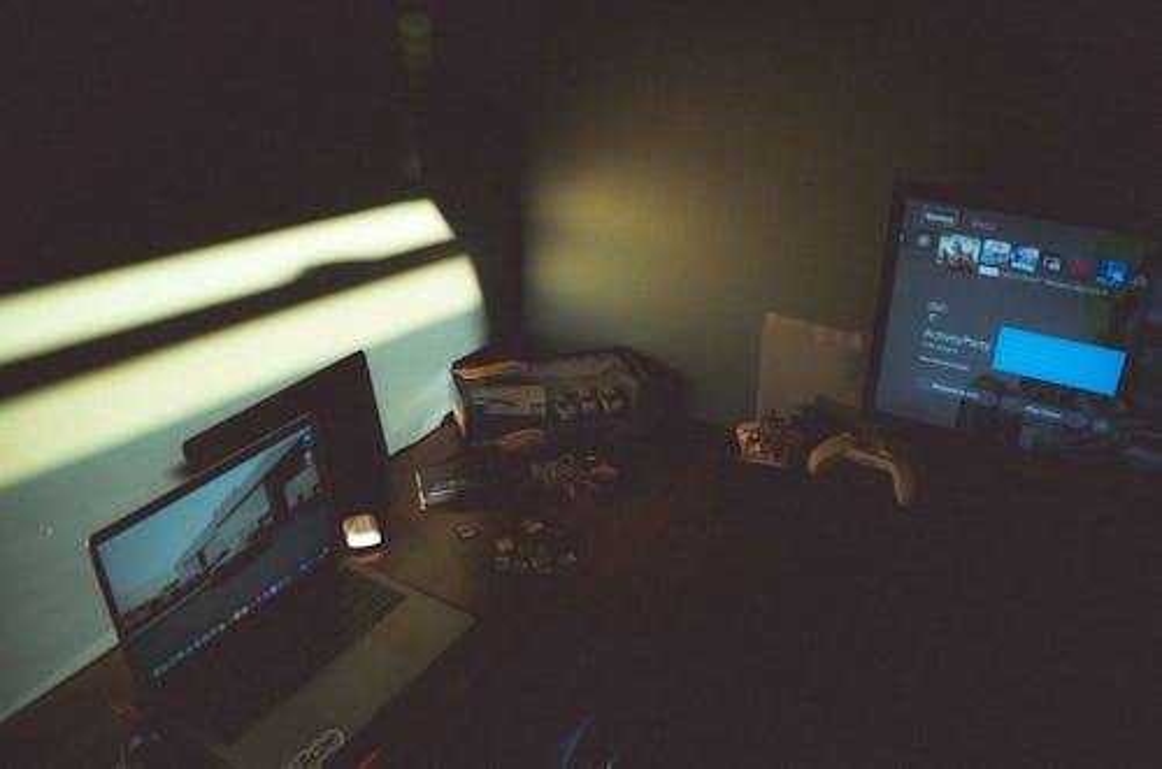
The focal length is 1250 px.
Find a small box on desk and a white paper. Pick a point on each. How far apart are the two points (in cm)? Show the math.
Small box on desk: at (558, 398), depth ~ 172.8 cm
White paper: at (807, 365), depth ~ 169.0 cm
Gap across the image ~ 33.9 cm
Depth gap = 172.8 - 169.0 = 3.8 cm
Straight-line distance = sqrt(gap across the image**2 + depth gap**2) = sqrt(33.9**2 + 3.8**2) = 34.1 cm
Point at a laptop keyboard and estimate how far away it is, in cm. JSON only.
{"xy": [282, 651], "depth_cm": 134.5}
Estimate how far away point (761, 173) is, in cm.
162.8
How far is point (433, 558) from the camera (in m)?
1.531
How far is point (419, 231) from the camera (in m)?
1.707
